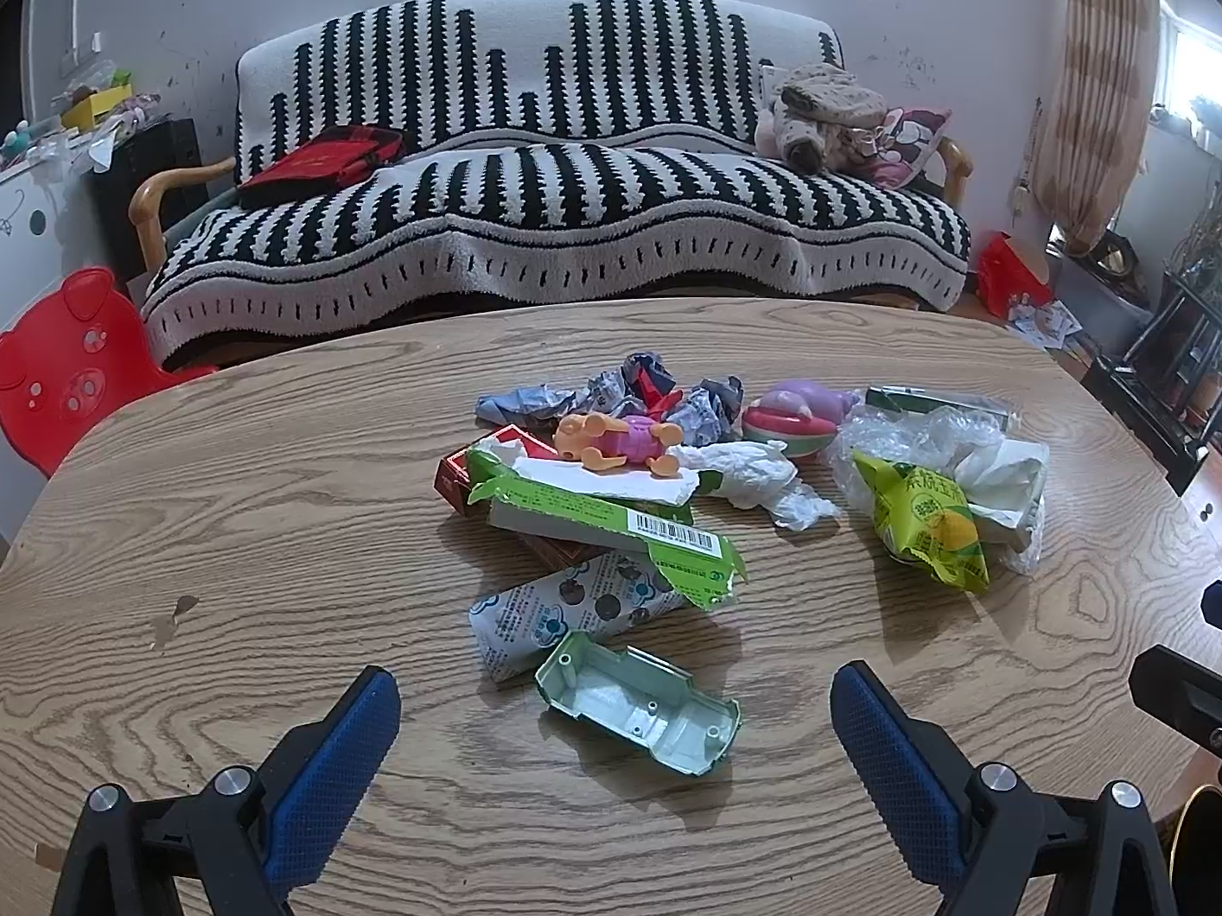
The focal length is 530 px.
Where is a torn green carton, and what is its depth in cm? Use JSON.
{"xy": [607, 512], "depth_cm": 21.2}
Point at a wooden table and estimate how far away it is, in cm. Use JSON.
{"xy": [175, 512], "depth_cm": 28.3}
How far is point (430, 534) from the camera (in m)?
0.277
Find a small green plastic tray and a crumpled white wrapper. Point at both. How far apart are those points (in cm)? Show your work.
Small green plastic tray: pixel (639, 713), depth ~ 19.2 cm
Crumpled white wrapper: pixel (560, 618), depth ~ 22.1 cm
Difference across the image ~ 4.5 cm
Depth difference = 22.1 - 19.2 = 2.9 cm
Distance = sqrt(difference across the image**2 + depth difference**2) = sqrt(4.5**2 + 2.9**2) = 5.4 cm
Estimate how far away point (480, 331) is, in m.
0.424
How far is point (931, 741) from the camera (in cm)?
7.6
